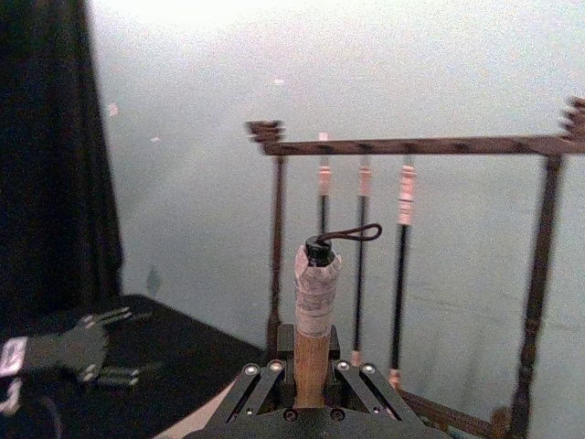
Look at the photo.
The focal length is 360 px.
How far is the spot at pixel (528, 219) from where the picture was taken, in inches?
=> 14.2 in.
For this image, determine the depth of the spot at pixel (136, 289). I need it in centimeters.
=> 91.5 cm.
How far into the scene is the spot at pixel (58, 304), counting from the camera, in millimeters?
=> 901 mm.
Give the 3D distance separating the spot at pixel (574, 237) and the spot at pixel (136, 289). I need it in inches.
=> 35.2 in.
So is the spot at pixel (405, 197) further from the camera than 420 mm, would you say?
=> No.
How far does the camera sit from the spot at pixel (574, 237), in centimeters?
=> 33.9 cm.
